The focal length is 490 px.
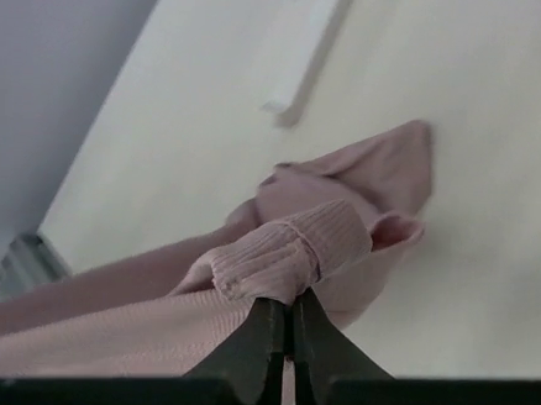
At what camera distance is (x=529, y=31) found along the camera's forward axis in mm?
374

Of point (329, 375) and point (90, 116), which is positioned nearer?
point (329, 375)

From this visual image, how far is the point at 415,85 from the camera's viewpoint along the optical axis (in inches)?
16.53

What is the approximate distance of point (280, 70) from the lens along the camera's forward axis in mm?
520

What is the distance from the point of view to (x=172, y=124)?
23.89 inches

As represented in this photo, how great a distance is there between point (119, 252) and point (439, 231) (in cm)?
39.5

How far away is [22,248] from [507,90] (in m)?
0.692

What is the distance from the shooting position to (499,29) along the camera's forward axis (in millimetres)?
389

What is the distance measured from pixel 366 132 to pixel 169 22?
1.202 feet

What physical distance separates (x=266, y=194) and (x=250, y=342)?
1.235 ft

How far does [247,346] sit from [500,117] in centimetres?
34.4

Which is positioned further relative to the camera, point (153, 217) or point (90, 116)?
point (90, 116)

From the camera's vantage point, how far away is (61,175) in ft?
2.542

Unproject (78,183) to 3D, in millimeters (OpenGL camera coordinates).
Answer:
(-271, 26, -699)

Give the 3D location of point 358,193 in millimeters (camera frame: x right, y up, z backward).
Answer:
(76, 8, -413)

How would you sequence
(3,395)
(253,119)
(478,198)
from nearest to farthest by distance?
(3,395) < (478,198) < (253,119)

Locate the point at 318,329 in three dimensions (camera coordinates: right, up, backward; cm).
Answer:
(1.0, -2.7, -10.1)

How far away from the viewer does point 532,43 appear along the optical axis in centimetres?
36.9

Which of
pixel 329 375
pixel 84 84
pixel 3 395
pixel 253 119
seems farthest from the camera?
pixel 84 84

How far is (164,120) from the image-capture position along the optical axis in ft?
2.026

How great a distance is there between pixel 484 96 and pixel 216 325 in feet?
1.042

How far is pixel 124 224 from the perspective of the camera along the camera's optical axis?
0.612m

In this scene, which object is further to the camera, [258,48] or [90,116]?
[90,116]
